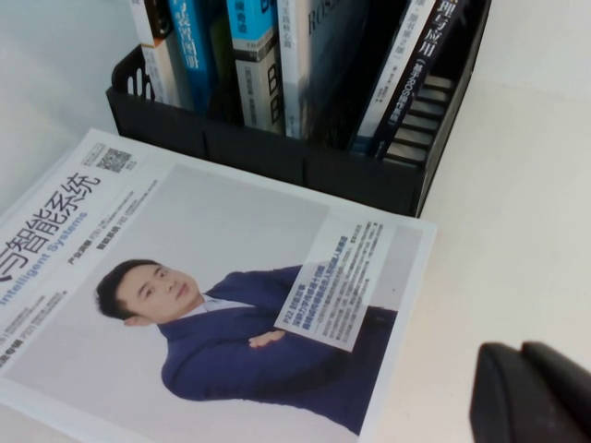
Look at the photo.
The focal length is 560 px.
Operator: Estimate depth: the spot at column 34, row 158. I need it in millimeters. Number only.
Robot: 526
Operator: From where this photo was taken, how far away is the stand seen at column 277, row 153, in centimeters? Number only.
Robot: 41.2
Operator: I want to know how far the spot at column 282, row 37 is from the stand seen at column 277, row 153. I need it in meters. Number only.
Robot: 0.088
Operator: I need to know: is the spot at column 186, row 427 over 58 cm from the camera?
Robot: No.
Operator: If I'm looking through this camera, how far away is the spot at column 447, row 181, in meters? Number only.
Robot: 0.500
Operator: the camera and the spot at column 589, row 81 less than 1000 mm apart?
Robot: Yes.
